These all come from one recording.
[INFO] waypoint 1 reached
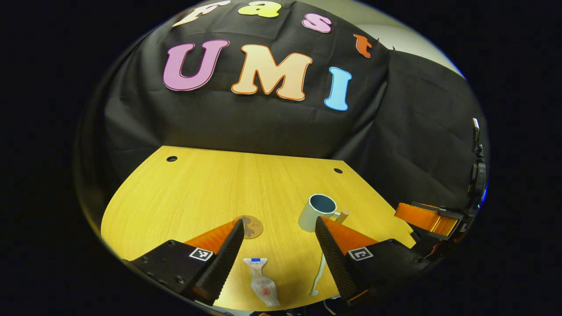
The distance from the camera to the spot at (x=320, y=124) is 71.4 cm.
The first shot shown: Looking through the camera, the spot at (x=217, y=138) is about 63.2 cm away.
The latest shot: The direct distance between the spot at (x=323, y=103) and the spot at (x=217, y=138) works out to 57.6 cm.
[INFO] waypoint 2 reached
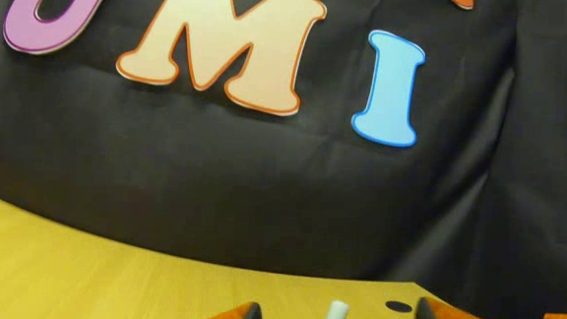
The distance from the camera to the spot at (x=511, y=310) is 48.7 cm.
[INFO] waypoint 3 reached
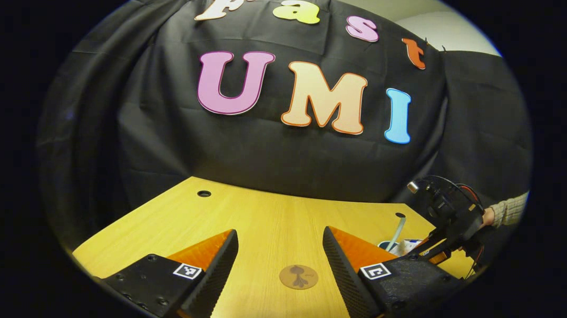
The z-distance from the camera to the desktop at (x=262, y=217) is 51.2 cm.
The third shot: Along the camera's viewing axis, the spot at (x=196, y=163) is 68.0 cm out.
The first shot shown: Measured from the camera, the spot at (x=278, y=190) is 49.4 cm away.
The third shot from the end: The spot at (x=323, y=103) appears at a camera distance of 65.5 cm.
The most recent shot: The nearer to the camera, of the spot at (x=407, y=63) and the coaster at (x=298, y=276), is the coaster at (x=298, y=276).
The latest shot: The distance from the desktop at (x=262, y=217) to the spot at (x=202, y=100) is 55.4 cm.
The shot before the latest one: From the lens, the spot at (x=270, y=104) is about 58.6 cm away.
